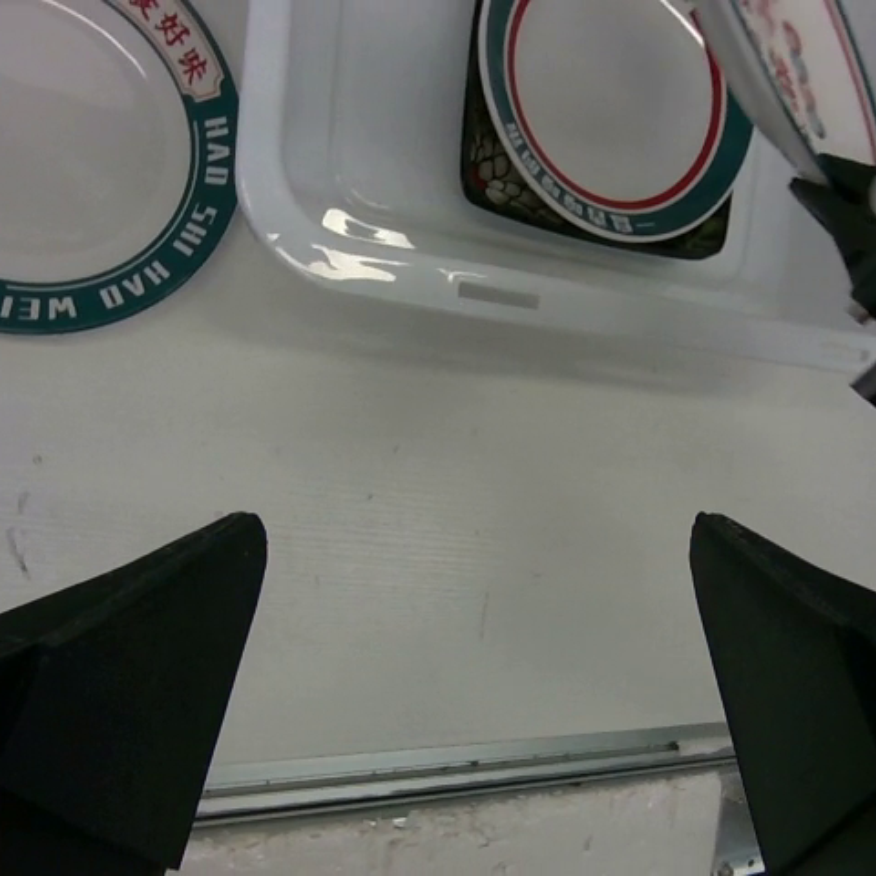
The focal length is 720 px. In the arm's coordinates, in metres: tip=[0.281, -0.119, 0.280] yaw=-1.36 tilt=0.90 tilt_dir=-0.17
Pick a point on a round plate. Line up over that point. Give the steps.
Round plate: at (73, 132)
Where the gripper would land: (285, 444)
Error right in the image ≈ -0.098 m
Error up in the image ≈ 0.157 m
Image right, in the arm's axes = (cos(yaw), sin(yaw)) = (cos(-1.36), sin(-1.36)) = (0.209, -0.978)
Image up, in the arm's axes = (-sin(yaw), cos(yaw)) = (0.978, 0.209)
Move = error right · image right + error up · image up = -0.098 · (0.209, -0.978) + 0.157 · (0.978, 0.209) = (0.133, 0.129) m
Goal = tip + move = (0.281, -0.119) + (0.133, 0.129) = (0.414, 0.010) m
Distance to move = √(0.133² + 0.129²) = 0.185 m
Lined up to begin with (within 0.02 m)? 0.185 ≥ 0.02, so no
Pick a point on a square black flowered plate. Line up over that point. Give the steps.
Square black flowered plate: at (495, 187)
Where the gripper would land: (285, 444)
Error right in the image ≈ 0.114 m
Error up in the image ≈ 0.145 m
Image right, in the arm's axes = (cos(yaw), sin(yaw)) = (cos(-1.36), sin(-1.36)) = (0.209, -0.978)
Image up, in the arm's axes = (-sin(yaw), cos(yaw)) = (0.978, 0.209)
Move = error right · image right + error up · image up = 0.114 · (0.209, -0.978) + 0.145 · (0.978, 0.209) = (0.166, -0.081) m
Goal = tip + move = (0.281, -0.119) + (0.166, -0.081) = (0.447, -0.200) m
Distance to move = √(0.166² + (-0.081)²) = 0.185 m
Lined up to begin with (within 0.02 m)? 0.185 ≥ 0.02, so no
